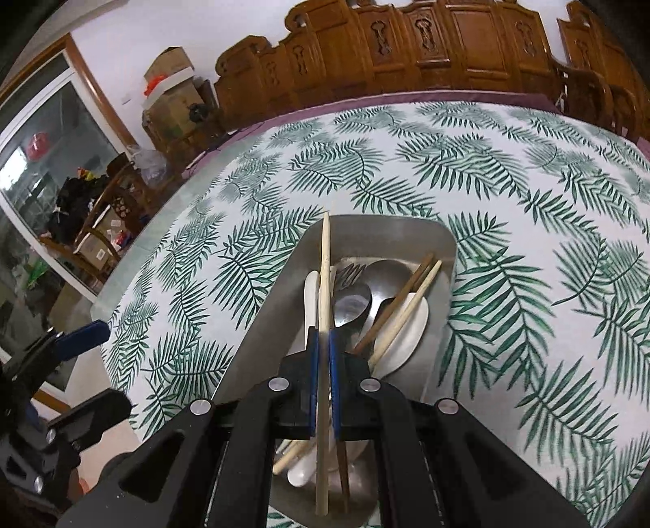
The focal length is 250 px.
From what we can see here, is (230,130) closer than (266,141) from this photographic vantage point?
No

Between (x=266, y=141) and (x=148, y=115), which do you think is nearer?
(x=266, y=141)

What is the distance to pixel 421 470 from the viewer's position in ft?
0.141

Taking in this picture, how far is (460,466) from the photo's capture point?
41 millimetres

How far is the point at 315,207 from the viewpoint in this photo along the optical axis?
12.76 inches

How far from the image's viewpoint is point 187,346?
25.6cm

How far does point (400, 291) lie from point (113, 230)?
158.6 cm

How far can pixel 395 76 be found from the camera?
87.6 centimetres

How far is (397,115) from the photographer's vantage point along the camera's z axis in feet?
1.461

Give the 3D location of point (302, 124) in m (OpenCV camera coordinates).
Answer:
(-0.059, -0.424, 0.616)

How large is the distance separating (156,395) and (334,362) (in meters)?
0.271

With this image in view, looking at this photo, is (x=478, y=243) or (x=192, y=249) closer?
(x=478, y=243)

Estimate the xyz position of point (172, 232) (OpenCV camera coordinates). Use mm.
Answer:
(-342, -93, 488)

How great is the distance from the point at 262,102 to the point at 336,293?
1649 millimetres

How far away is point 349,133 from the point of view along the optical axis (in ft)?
1.483

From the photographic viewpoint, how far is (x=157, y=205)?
120.5cm

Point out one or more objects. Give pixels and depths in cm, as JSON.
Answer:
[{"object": "pale chopstick", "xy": [324, 309], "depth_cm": 14.0}, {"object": "steel tray", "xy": [406, 230], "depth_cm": 18.3}]

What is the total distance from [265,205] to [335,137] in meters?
0.222
